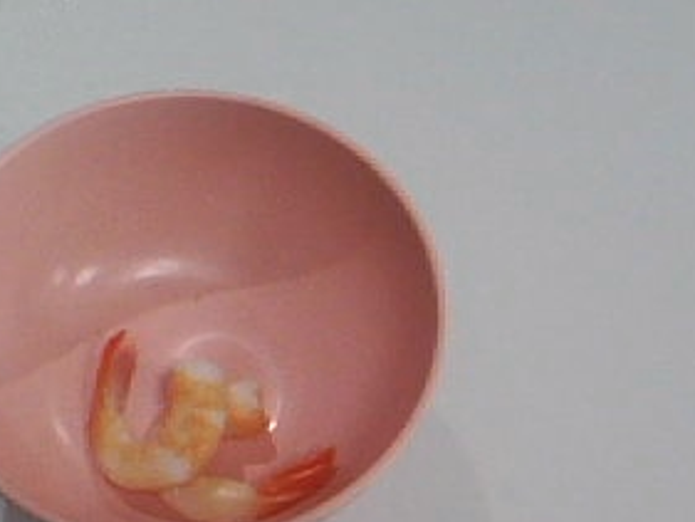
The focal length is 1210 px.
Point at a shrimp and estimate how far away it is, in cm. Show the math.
Pixel: (211, 498)
Edge pixels: (175, 510), (332, 476)
Span in pixels = √((332 − 175)² + (510 − 476)²) = 161 px
Actual span ≈ 4.3 cm
Depth = focal length × actual span ÷ span in pixels = 1210 × 4.3 ÷ 161 = 32.3 cm
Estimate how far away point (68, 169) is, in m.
0.340
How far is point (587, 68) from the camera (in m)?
0.415
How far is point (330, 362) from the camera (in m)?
0.340
